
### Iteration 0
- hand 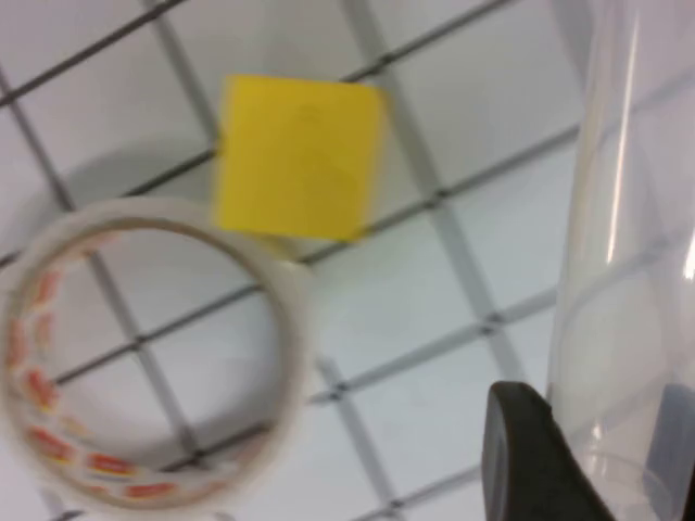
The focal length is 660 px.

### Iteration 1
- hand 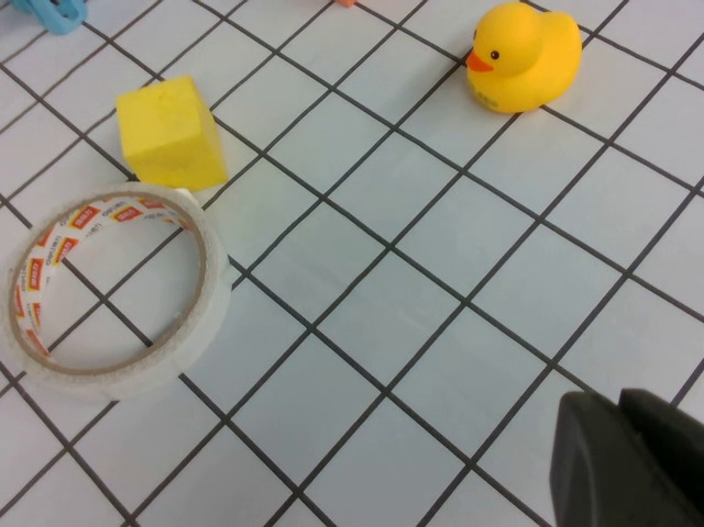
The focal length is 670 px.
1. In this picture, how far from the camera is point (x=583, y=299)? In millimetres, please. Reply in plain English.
Somewhere near 253 millimetres.
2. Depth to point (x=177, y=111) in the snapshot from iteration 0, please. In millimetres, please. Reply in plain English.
Maybe 187 millimetres.
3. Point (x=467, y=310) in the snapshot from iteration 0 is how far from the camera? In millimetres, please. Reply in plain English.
189 millimetres.
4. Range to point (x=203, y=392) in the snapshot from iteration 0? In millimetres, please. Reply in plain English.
Close to 199 millimetres.
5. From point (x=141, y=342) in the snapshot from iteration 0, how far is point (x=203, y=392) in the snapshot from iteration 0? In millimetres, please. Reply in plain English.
Around 24 millimetres, point to point.
